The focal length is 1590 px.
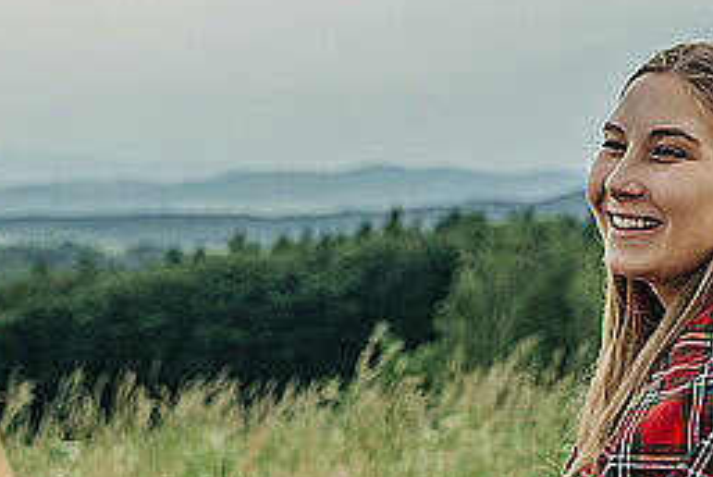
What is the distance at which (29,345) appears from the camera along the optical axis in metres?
10.5

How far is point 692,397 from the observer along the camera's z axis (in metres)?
1.77

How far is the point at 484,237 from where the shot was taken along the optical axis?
11.1 m

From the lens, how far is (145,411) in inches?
199

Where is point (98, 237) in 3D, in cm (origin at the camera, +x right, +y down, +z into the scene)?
(-192, -1, 1180)

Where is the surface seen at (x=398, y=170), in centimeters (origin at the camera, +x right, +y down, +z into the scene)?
(36, -60, 1427)

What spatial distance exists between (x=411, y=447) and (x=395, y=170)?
966cm

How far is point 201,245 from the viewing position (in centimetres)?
1176

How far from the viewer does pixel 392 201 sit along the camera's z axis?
1301cm

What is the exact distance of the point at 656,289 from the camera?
209 centimetres

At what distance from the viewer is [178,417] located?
17.2 ft

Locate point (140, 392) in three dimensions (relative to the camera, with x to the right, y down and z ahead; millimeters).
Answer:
(-667, 476, 4874)

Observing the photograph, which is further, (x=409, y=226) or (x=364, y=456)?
(x=409, y=226)

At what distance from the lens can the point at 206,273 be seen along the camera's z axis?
11269 millimetres

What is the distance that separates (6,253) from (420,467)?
7.28 metres

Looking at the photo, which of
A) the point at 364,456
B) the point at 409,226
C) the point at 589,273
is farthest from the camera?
the point at 409,226

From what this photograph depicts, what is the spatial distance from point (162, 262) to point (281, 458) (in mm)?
7025

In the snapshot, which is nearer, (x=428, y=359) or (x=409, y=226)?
(x=428, y=359)

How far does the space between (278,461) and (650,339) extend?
260 cm

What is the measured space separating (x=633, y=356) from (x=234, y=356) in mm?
9053

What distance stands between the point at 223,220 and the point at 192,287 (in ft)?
3.86

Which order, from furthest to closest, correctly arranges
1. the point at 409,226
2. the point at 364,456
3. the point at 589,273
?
1. the point at 409,226
2. the point at 589,273
3. the point at 364,456

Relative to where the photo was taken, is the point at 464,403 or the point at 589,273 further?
the point at 589,273
